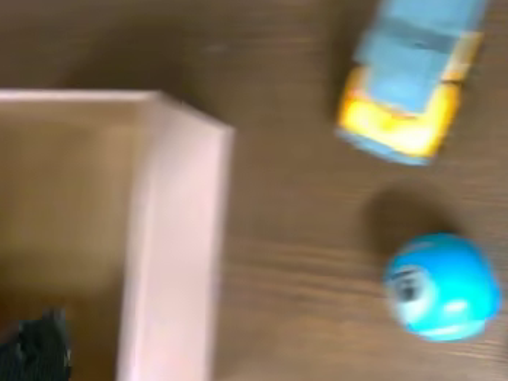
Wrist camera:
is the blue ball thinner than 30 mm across No
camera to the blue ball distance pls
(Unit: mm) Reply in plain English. I'd say 244 mm.
